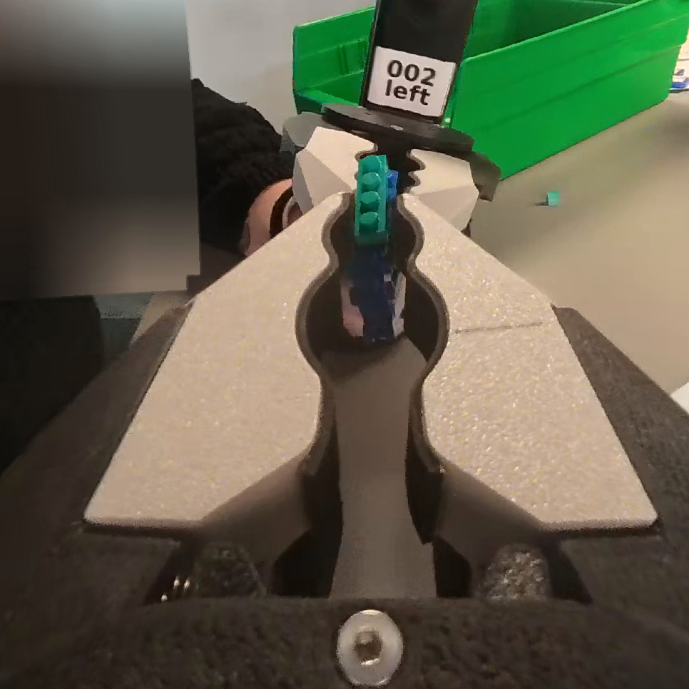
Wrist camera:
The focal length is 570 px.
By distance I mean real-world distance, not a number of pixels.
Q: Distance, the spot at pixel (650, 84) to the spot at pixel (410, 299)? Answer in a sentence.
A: The Euclidean distance from the spot at pixel (650, 84) to the spot at pixel (410, 299) measures 481 mm.
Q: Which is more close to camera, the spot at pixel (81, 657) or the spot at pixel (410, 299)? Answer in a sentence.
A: Of the spot at pixel (81, 657) and the spot at pixel (410, 299), the shallower in depth is the spot at pixel (81, 657).
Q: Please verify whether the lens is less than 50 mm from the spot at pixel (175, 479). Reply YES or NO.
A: NO
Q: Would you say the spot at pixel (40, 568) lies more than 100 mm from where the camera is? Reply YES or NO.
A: NO
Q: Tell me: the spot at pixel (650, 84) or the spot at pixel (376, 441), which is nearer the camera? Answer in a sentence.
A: Between the spot at pixel (376, 441) and the spot at pixel (650, 84), the nearer to the camera turns out to be the spot at pixel (376, 441).
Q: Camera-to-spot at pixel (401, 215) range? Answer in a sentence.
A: From where the picture was taken, the spot at pixel (401, 215) is about 120 mm away.
